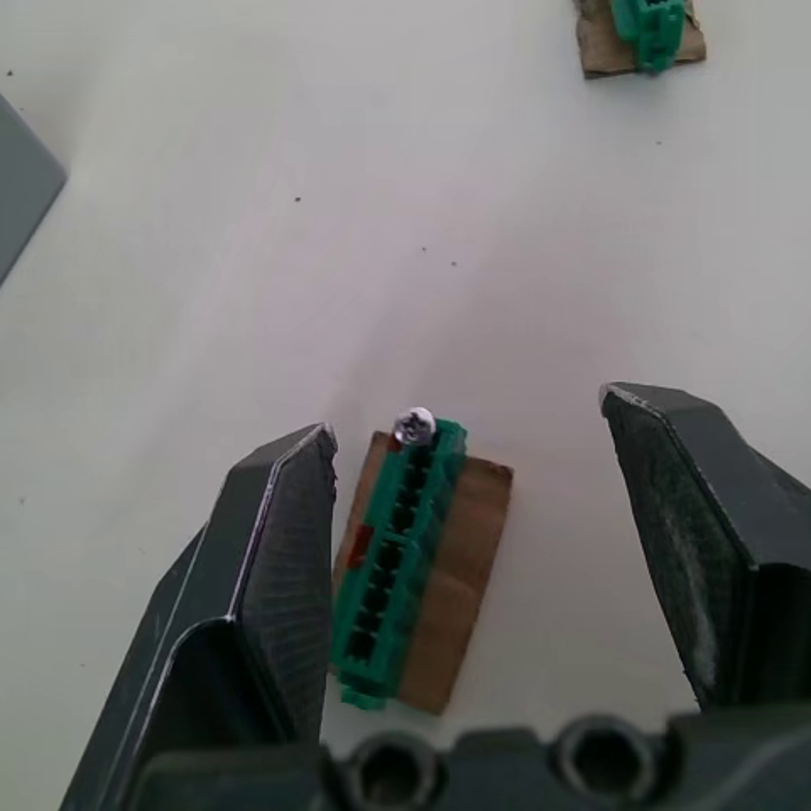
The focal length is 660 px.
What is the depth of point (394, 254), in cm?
14.1
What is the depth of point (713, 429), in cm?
7.5
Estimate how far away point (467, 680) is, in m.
0.104
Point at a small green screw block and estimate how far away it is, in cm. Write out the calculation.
Location: (649, 24)
Opposite edges: (620, 36), (681, 36)
Size in the image = 681 - 620 = 61 px
Actual size ≈ 1.3 cm
Distance = focal length × actual size / size in the image = 660 × 1.3 / 61 = 14.1 cm
